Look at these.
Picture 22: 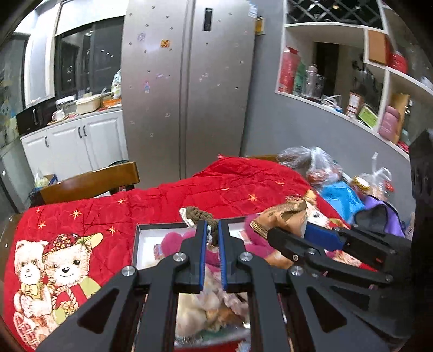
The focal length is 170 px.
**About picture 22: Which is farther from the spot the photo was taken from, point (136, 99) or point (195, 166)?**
Point (195, 166) is more distant.

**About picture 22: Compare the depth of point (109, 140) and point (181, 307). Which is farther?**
point (109, 140)

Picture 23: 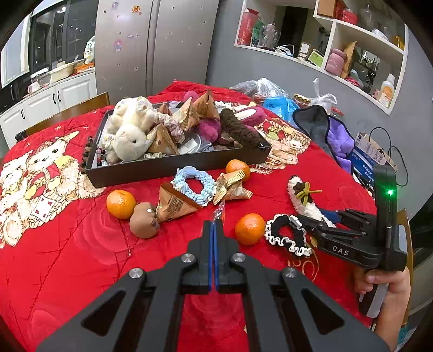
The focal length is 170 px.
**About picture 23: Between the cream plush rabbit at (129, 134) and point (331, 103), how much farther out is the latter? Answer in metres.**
Around 0.279 m deeper.

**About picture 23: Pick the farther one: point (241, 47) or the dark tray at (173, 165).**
Point (241, 47), I'd say.

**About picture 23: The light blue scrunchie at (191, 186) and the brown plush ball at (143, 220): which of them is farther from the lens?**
The light blue scrunchie is more distant.

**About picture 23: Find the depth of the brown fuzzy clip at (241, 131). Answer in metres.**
The depth is 0.256 m.

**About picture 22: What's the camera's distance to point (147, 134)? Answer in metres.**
Depth: 1.045 m.

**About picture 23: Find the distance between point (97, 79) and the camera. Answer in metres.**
Somewhere near 0.788 m.

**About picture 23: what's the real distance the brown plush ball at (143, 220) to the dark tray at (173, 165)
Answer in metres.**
approx 0.100 m

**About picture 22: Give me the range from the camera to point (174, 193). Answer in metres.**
It's 0.401 m away.

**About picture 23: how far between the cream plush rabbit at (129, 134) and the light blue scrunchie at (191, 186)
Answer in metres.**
That's roughly 0.117 m.

